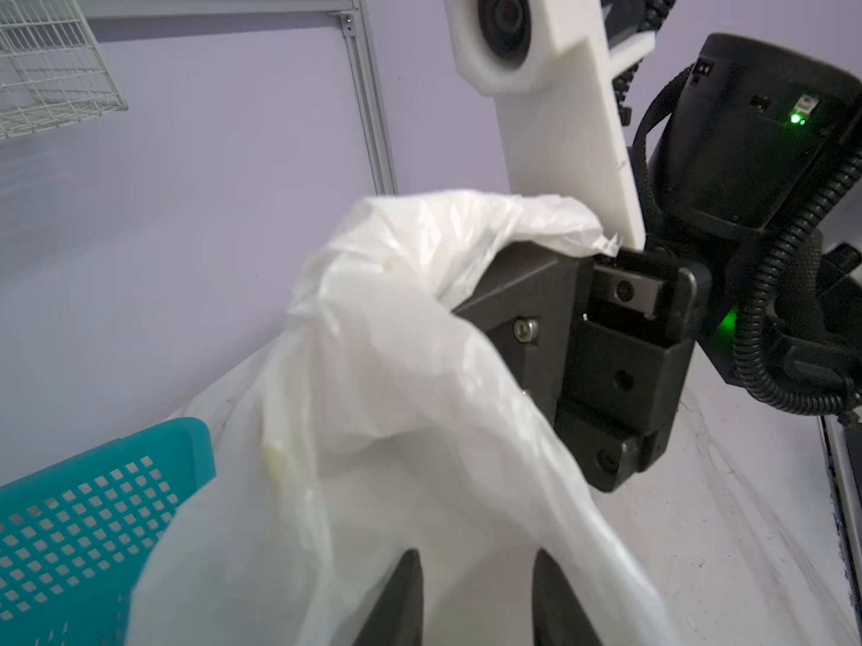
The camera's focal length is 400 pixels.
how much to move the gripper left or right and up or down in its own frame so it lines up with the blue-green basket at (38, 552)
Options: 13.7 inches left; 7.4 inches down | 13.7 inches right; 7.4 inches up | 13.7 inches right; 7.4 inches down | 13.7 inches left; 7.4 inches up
13.7 inches left; 7.4 inches down
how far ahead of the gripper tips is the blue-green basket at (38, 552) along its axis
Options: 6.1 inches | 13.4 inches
6.1 inches
